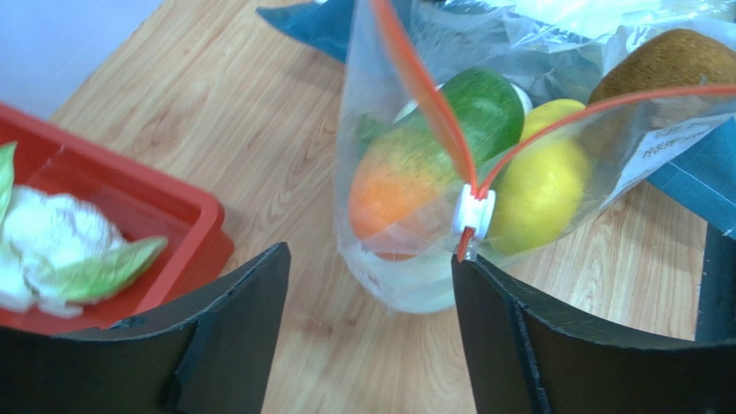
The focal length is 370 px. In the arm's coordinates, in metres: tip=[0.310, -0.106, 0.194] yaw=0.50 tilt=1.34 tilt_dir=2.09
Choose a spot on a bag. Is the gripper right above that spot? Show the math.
Bag: at (535, 171)
Where the gripper would land: (398, 331)
Error right in the image ≈ 0.080 m
Error up in the image ≈ 0.052 m
Image right, in the arm's axes = (cos(yaw), sin(yaw)) = (cos(0.50), sin(0.50)) = (0.878, 0.479)
Image up, in the arm's axes = (-sin(yaw), cos(yaw)) = (-0.479, 0.878)
Move = error right · image right + error up · image up = 0.080 · (0.878, 0.479) + 0.052 · (-0.479, 0.878) = (0.045, 0.084) m
New position = tip + move = (0.310, -0.106) + (0.045, 0.084) = (0.355, -0.022) m
Distance to move = √(0.045² + 0.084²) = 0.095 m
Lined up (within 0.02 m)? 0.095 ≥ 0.02, so no
